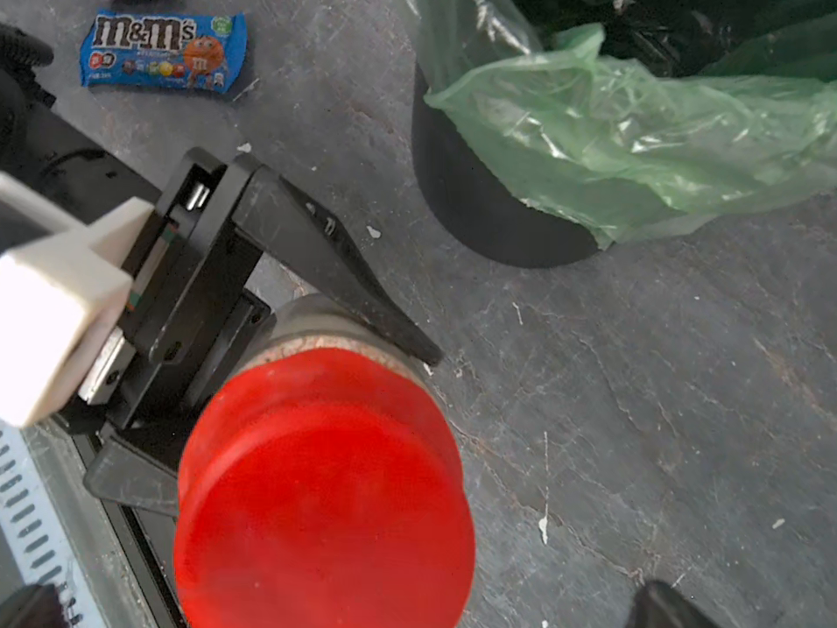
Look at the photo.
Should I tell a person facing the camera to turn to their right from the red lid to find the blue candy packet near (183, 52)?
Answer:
yes
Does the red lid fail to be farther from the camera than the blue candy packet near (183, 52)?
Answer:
yes
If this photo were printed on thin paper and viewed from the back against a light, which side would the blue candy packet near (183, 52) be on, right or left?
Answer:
right
